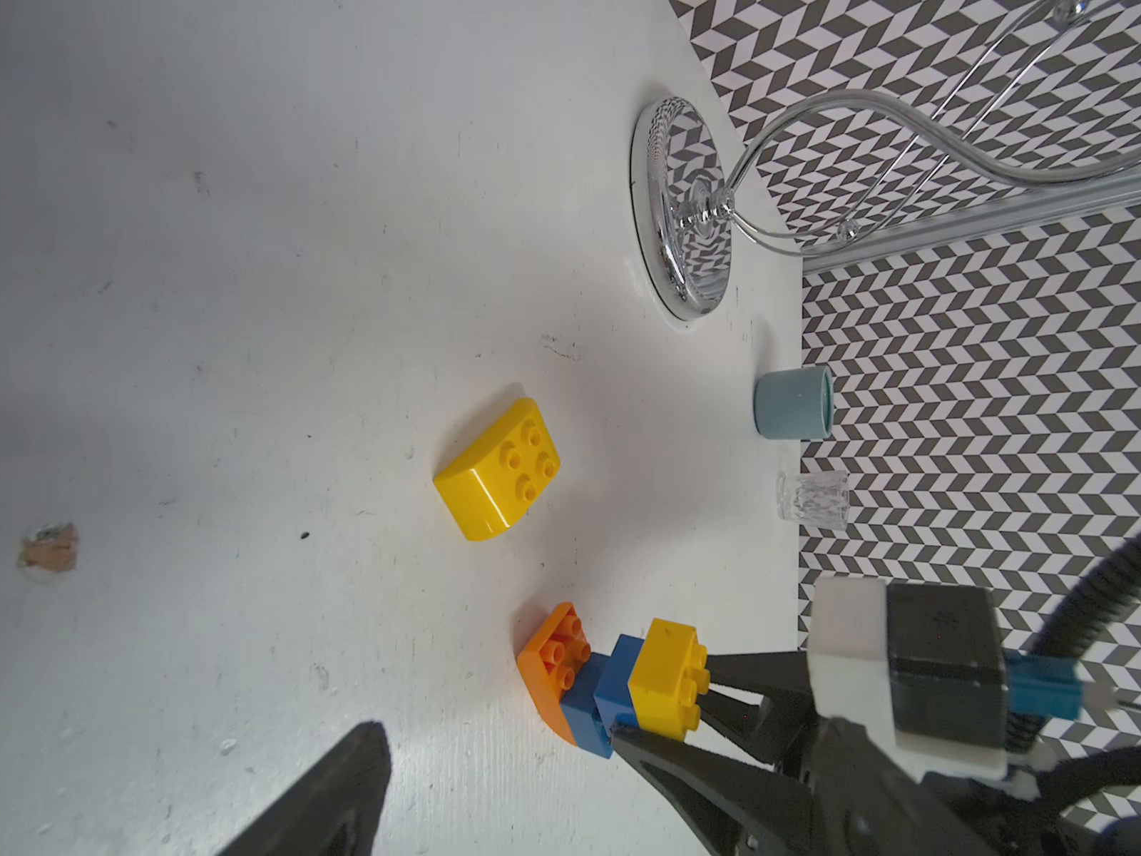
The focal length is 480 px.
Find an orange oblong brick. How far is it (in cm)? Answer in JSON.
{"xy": [553, 655], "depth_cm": 23.8}
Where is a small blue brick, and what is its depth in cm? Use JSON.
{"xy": [610, 693], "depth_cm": 22.1}
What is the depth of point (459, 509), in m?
0.21
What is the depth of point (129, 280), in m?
0.13
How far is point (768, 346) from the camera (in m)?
0.62
